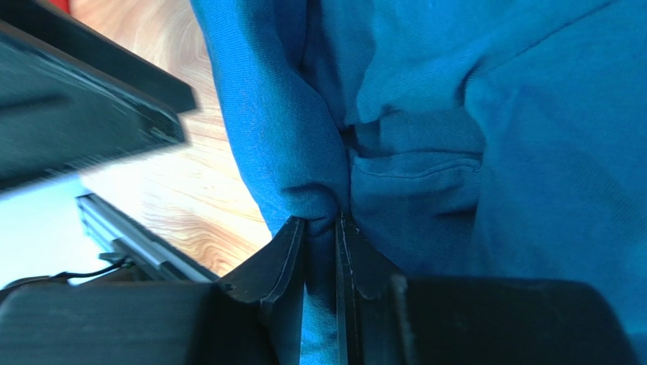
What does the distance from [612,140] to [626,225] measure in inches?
0.88

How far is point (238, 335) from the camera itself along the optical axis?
4.6cm

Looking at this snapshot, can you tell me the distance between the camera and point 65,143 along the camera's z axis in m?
0.108

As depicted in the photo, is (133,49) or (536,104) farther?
(133,49)

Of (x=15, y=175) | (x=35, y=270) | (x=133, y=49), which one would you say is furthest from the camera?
(x=35, y=270)

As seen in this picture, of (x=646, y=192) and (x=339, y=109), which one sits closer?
(x=646, y=192)

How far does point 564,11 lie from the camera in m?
0.084

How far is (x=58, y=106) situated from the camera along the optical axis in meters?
0.104

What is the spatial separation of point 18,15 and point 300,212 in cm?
13.8

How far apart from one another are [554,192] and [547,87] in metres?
0.029

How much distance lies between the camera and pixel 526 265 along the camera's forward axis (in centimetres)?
10.5

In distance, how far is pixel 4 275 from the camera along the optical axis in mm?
577

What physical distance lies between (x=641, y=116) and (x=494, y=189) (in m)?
0.038

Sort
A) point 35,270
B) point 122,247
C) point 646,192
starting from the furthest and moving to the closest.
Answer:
point 35,270 → point 122,247 → point 646,192

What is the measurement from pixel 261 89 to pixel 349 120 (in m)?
0.037

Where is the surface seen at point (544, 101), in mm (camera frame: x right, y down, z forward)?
(60, -22, 94)

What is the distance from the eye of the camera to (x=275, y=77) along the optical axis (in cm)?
12.5

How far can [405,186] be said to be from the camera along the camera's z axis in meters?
0.122

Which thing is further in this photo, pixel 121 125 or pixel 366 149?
pixel 366 149

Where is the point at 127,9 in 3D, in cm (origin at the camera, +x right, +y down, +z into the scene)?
(-15.6, -13.8, 26.9)

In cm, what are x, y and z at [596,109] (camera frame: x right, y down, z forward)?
(6.9, -1.9, 8.7)

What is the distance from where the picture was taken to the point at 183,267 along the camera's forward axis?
351 mm

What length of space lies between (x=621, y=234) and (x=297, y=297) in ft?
0.288
